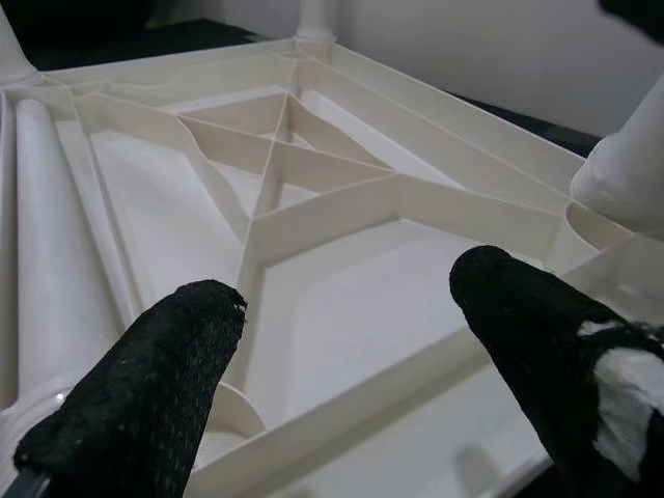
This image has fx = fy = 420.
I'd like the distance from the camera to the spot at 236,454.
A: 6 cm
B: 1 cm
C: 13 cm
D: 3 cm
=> C
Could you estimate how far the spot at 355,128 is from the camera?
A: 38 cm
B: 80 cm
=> A
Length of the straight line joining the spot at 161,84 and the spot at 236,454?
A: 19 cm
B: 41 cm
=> B
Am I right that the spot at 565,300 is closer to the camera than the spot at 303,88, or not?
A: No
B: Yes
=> B
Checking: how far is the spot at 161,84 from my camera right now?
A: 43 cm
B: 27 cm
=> A
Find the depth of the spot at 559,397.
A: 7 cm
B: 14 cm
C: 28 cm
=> A
